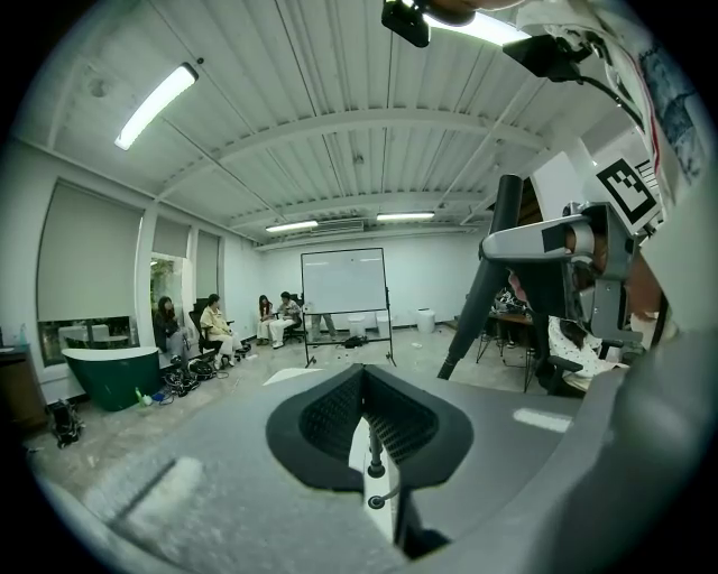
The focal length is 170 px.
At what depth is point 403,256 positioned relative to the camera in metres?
4.198

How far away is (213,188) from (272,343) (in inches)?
123.49

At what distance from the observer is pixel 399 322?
13.531 feet

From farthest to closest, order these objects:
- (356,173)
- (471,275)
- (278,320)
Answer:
(471,275), (278,320), (356,173)

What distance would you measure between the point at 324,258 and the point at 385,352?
179.2 cm

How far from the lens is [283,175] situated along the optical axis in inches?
82.15

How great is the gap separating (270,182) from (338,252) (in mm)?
1543

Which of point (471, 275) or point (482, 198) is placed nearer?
point (482, 198)

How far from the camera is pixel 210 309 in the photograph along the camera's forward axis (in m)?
2.184

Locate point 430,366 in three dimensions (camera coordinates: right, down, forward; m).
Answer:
(0.951, 1.126, 2.050)

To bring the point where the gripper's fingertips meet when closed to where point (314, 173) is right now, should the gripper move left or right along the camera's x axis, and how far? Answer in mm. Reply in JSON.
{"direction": "left", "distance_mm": 657}

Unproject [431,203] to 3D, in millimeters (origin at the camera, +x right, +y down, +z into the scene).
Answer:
(1378, -1532, 2937)

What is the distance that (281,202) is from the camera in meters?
2.806

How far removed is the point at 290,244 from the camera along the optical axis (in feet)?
13.524

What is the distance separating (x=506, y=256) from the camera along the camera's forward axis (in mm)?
120

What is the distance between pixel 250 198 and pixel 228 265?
1.635 metres

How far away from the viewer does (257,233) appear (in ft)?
12.827

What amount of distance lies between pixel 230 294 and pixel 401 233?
4184mm

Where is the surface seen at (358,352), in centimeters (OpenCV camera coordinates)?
(-2.1, 118.9, 275.0)

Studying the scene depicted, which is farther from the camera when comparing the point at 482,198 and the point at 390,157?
the point at 482,198

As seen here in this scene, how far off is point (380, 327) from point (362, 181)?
2950 millimetres

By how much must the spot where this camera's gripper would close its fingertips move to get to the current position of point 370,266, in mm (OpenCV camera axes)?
(145, -283, 2198)

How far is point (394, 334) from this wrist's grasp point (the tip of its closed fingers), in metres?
3.826

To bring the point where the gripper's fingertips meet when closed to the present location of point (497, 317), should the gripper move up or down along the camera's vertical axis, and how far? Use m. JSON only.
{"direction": "down", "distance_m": 0.315}

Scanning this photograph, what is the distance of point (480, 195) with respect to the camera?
8.682 feet

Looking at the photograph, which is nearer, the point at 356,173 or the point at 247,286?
the point at 356,173

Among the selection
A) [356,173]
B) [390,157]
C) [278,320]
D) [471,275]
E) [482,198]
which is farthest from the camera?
[471,275]
